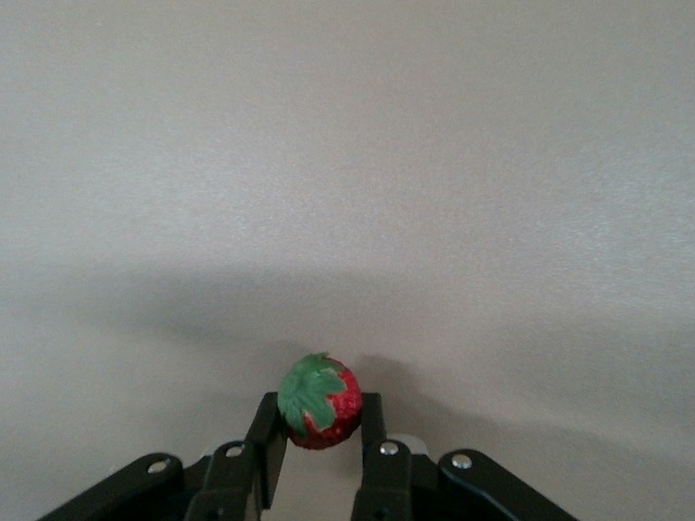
- I'm curious how wide the bumpy red strawberry at pixel (319, 396) is. I need it in cm. Just the number.
= 2.8
- From the camera, how far is the bumpy red strawberry at pixel (319, 396) (cm)? Just the number.
= 14.0
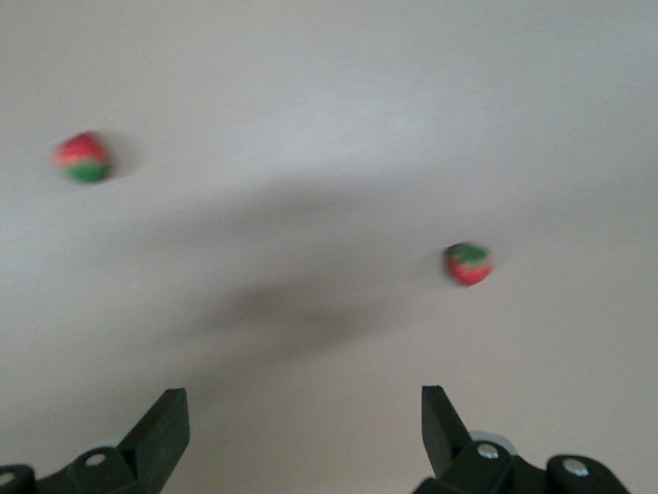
- From the camera, how far is the bumpy red strawberry at pixel (469, 259) (cm)? Just the number.
= 31.4
